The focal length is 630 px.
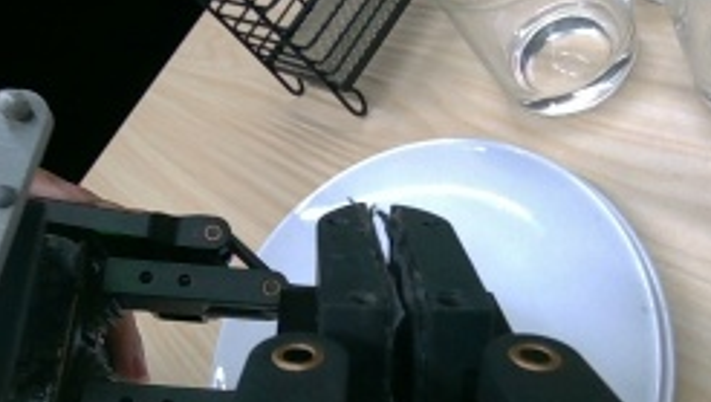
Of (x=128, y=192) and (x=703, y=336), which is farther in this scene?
(x=128, y=192)

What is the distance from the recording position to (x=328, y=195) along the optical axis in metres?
0.326

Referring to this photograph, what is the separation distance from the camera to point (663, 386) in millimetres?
204

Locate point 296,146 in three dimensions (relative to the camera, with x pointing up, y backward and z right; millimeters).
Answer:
(34, -392, -38)

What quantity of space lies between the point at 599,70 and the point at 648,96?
0.083 ft

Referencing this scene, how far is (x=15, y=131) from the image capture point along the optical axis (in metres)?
0.112

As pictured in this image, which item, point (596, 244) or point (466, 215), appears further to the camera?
point (466, 215)

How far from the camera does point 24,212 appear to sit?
0.421ft

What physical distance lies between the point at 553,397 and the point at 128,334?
7.09 inches

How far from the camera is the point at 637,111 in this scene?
0.281 meters

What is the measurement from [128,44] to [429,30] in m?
0.646

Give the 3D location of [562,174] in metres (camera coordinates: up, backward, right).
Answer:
(0.010, -0.258, 0.083)

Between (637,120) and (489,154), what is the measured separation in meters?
0.064

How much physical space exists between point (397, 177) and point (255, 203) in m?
0.114

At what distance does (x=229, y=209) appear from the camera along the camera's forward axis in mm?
399

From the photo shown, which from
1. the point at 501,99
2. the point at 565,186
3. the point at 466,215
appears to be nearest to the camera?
the point at 565,186

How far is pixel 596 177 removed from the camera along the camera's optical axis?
0.904ft

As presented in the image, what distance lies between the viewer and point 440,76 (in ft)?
1.164

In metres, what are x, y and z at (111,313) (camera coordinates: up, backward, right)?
(-0.031, -0.170, -0.068)

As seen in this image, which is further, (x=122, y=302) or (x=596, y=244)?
(x=596, y=244)

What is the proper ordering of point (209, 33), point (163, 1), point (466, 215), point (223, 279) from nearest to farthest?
point (223, 279)
point (466, 215)
point (209, 33)
point (163, 1)

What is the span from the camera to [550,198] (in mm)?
262

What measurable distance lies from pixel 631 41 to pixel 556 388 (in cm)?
25.3
